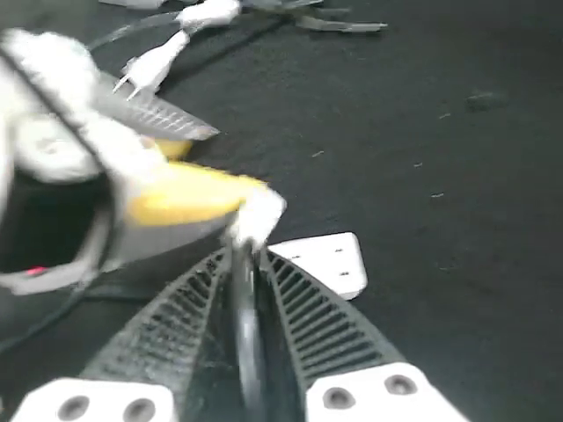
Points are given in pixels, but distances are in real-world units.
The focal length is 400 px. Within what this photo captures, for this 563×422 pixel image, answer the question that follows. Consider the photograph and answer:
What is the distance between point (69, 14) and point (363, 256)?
0.262 meters

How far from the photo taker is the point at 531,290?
20.9 cm

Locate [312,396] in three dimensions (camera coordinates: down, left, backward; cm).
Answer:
(3.5, -0.7, -7.3)

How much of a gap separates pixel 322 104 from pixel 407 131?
0.057m

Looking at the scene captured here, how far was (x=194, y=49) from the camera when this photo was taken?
0.904ft

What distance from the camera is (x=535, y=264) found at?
216 mm

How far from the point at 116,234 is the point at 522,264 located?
0.207m

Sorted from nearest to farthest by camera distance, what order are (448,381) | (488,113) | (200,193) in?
(200,193) → (448,381) → (488,113)

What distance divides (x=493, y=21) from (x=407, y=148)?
0.149 meters

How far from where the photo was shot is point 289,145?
24.3cm

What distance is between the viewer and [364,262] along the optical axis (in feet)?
0.696

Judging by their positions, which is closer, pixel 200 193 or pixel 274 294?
pixel 274 294

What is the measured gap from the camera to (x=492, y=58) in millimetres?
287

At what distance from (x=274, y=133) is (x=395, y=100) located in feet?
0.280

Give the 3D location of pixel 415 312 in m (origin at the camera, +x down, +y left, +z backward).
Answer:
(0.054, -0.070, -0.201)

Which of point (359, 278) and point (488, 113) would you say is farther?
point (488, 113)

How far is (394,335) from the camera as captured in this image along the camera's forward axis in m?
0.195

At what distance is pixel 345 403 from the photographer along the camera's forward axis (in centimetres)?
7.5

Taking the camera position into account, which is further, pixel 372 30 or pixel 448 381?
pixel 372 30

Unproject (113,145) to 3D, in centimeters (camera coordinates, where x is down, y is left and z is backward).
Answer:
(-1.6, 4.3, -10.5)

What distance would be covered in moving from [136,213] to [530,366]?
0.195 meters

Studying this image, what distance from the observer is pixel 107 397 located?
0.072 meters

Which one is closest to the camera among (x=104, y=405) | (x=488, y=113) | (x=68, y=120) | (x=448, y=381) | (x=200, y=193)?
(x=104, y=405)
